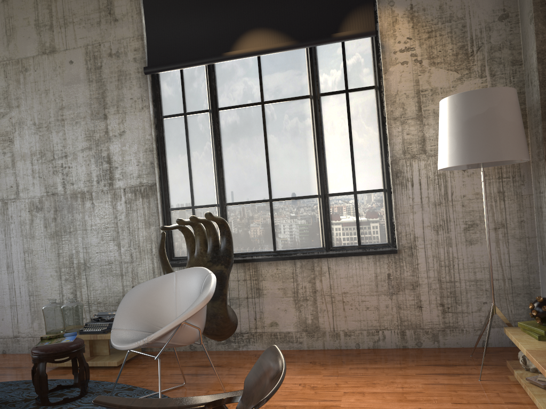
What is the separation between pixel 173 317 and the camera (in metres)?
3.93

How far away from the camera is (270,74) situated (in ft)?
16.4

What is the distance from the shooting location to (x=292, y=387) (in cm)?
383

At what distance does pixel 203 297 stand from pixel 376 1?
133 inches

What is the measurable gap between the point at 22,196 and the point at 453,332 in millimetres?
5037

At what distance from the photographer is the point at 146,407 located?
2.26m

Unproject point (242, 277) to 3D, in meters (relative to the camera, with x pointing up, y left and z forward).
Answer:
(-0.62, 0.33, 5.01)

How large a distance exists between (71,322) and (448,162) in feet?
13.0

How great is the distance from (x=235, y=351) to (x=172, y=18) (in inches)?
143

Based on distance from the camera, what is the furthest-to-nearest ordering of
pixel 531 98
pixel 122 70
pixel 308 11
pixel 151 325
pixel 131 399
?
pixel 122 70
pixel 308 11
pixel 531 98
pixel 151 325
pixel 131 399

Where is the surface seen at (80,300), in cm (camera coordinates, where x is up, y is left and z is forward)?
(-94, 223, 549)

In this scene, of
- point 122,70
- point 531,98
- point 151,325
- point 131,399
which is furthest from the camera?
point 122,70

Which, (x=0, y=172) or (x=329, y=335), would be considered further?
(x=0, y=172)

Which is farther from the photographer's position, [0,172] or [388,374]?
[0,172]

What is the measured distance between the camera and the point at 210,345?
5.12 m

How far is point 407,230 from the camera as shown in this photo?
4.60 meters

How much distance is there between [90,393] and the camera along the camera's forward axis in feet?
13.4

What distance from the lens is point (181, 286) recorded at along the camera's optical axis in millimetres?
3939

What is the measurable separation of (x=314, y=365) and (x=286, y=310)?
2.38 feet

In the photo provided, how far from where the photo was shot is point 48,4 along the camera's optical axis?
216 inches

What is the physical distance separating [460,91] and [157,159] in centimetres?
322

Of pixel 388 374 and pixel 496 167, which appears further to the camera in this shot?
pixel 496 167

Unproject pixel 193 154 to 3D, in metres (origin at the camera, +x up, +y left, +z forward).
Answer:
(0.72, 0.88, 5.22)
